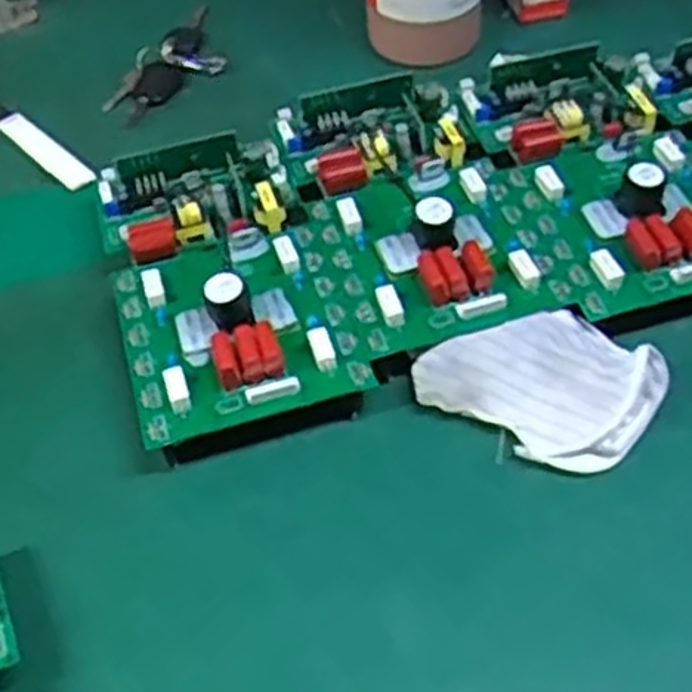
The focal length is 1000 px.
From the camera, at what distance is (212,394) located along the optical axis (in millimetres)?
535

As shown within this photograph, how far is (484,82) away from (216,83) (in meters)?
0.21

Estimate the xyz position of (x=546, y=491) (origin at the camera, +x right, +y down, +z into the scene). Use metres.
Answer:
(0.102, 0.074, 0.513)

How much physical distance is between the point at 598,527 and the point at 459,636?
0.09m

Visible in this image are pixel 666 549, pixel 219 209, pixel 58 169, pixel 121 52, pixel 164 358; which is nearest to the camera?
pixel 666 549

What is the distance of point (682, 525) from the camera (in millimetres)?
502

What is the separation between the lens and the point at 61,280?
0.60 metres

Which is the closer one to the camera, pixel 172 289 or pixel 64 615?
pixel 64 615

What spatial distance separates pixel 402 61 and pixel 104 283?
0.994 ft

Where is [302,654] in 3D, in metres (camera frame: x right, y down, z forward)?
(-0.021, 0.146, 0.480)

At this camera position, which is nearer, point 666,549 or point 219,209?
point 666,549

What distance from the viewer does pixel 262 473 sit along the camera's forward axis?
54.2cm

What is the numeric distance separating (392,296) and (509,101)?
0.20 m

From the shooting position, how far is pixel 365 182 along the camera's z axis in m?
0.62

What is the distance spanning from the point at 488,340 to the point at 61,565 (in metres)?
0.25

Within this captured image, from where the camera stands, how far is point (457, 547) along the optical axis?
0.51 m

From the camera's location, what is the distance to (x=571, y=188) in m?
0.62

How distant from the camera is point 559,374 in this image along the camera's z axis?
535 millimetres

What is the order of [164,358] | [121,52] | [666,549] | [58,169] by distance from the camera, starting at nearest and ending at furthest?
[666,549], [164,358], [58,169], [121,52]

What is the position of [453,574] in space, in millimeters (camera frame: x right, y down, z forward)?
(53, 113, 497)

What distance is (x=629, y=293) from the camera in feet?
1.86

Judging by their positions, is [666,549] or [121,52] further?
[121,52]

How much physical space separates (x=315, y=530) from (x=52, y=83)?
0.45 m
